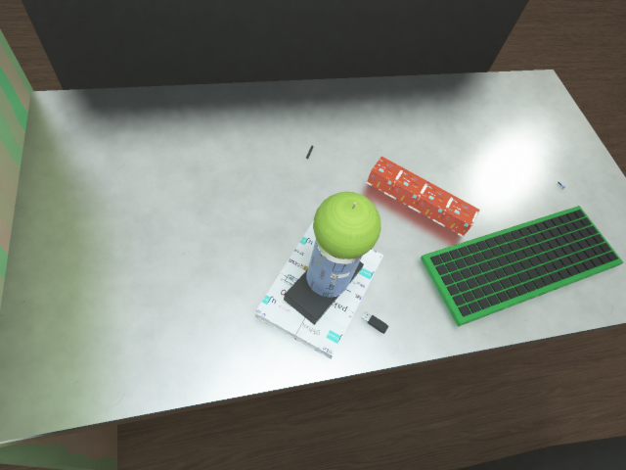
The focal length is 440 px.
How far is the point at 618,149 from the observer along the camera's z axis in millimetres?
1929

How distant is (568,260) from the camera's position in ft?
2.542

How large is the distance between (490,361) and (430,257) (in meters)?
0.802

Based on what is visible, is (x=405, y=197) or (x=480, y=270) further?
(x=405, y=197)

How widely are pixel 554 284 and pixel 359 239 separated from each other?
449 millimetres

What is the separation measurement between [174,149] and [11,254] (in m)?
0.312

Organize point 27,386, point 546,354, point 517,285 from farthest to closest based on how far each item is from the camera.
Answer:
1. point 546,354
2. point 517,285
3. point 27,386

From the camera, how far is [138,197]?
29.49 inches

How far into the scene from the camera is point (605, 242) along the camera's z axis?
31.90 inches

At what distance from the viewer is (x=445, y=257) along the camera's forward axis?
2.450 ft

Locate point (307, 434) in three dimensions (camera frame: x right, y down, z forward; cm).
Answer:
(-1.5, 54.5, 119.7)

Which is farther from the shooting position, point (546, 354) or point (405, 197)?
point (546, 354)

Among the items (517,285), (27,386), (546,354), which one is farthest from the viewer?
(546,354)

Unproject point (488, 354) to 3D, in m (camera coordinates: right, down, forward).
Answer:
(0.553, 0.377, 1.377)

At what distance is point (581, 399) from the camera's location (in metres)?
1.343

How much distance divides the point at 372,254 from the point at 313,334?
172mm

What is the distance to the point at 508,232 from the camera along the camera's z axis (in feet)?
2.590

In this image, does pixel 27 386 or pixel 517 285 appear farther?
pixel 517 285

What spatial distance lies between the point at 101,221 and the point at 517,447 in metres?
1.244

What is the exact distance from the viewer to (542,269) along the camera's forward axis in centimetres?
75.9

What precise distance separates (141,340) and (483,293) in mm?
542

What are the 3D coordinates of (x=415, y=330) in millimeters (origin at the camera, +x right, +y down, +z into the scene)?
(162, 151, 692)

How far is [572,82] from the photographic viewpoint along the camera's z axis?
83.70 inches
